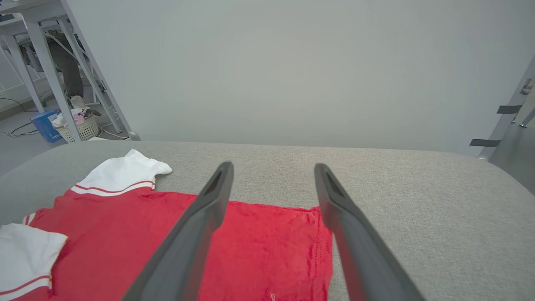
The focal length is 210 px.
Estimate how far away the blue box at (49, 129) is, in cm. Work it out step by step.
Physical size ≈ 23.0 cm
Endpoints: (42, 112), (55, 141)
Size in pixels = √((55 - 42)² + (141 - 112)²) = 32 px
Depth = focal length × physical size / size in pixels = 210 × 23.0 / 32 = 150.9 cm
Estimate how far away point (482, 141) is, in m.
0.495
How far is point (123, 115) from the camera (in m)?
0.809
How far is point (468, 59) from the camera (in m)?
0.412
